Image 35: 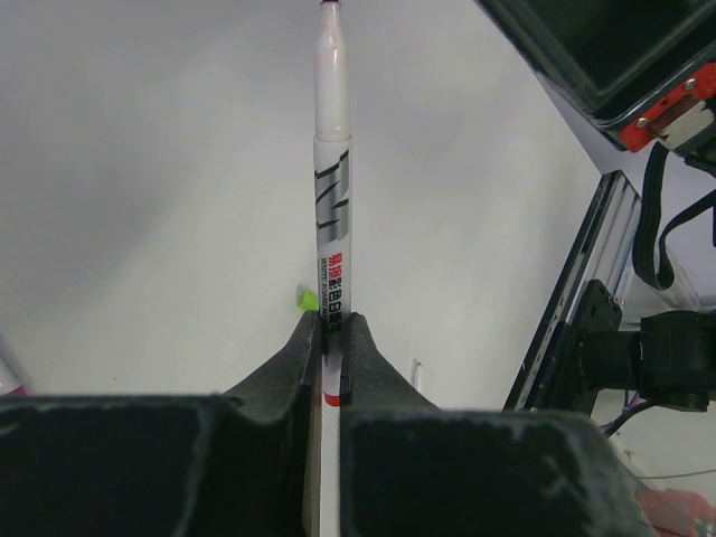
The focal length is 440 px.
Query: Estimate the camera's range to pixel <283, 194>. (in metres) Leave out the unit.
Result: 0.332
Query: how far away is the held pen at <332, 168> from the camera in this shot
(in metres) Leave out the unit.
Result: 0.109
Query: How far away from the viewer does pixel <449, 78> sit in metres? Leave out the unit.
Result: 0.453
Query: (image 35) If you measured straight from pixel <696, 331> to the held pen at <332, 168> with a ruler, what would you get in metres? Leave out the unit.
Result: 0.421
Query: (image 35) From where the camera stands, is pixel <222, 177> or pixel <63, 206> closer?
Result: pixel <63, 206>
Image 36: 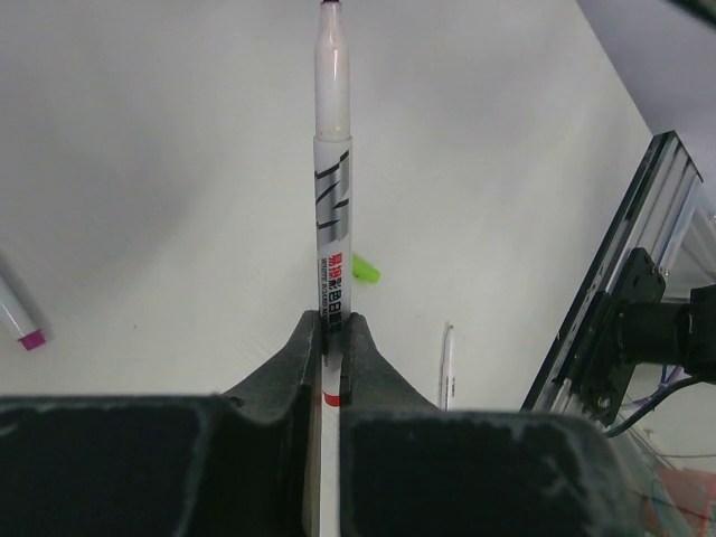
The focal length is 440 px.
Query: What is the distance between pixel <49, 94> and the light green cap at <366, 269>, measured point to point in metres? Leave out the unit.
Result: 0.209
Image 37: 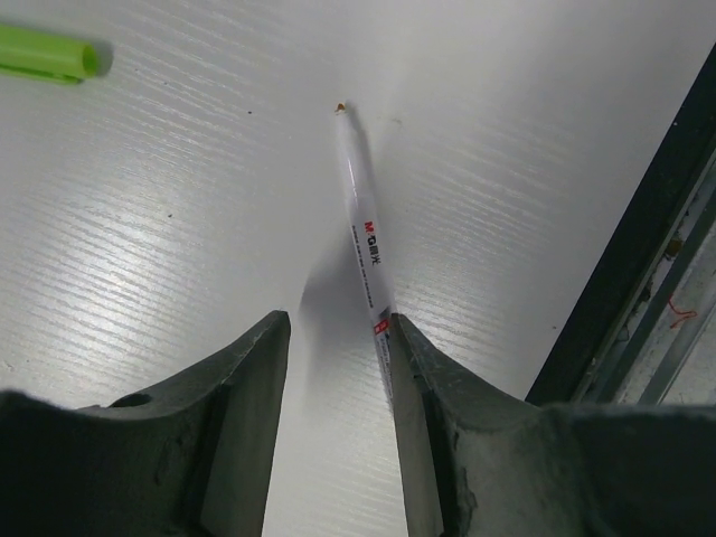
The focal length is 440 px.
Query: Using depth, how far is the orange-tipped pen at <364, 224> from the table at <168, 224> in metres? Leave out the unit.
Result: 0.070
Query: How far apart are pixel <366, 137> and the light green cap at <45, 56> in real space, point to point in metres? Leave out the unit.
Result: 0.104
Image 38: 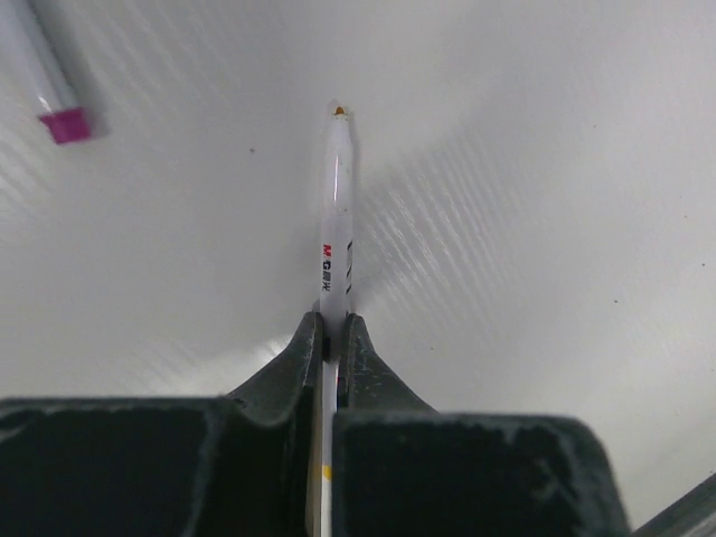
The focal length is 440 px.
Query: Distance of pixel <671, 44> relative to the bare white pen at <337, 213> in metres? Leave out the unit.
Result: 0.131
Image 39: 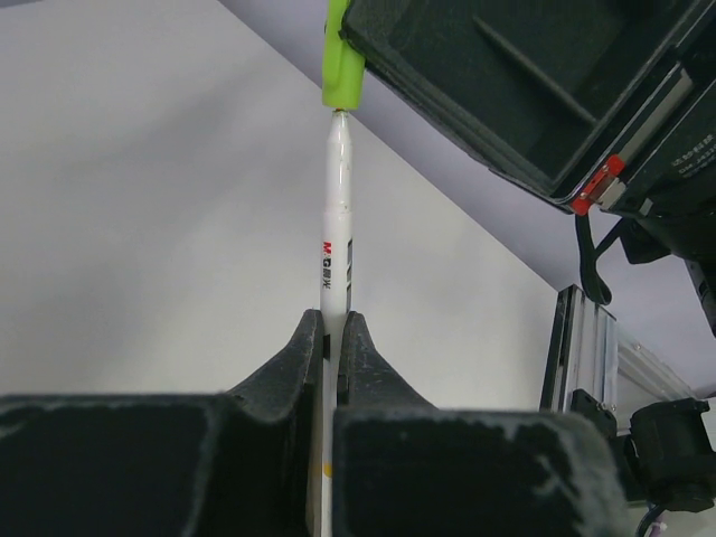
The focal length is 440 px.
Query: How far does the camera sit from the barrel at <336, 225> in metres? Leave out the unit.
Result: 0.132
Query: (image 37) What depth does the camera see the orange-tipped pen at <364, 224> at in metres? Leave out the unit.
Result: 0.159
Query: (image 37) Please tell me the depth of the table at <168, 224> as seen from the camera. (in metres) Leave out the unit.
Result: 0.155
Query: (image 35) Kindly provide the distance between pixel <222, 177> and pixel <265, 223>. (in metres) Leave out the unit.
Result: 0.044
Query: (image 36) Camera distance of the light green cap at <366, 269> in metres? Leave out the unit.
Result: 0.311
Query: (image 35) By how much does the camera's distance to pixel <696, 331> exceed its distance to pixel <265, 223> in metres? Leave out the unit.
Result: 0.064
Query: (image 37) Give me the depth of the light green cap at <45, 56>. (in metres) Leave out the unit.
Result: 0.135
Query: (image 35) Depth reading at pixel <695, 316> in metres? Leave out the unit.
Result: 0.391
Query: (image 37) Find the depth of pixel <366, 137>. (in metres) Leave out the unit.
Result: 0.154
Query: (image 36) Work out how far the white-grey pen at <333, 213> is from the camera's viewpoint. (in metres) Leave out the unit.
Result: 0.114
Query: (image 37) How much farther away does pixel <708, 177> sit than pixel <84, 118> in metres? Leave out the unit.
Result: 0.027
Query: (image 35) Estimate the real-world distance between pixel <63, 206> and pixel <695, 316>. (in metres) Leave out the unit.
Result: 0.503
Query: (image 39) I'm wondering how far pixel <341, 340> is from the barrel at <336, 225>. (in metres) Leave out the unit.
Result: 0.036
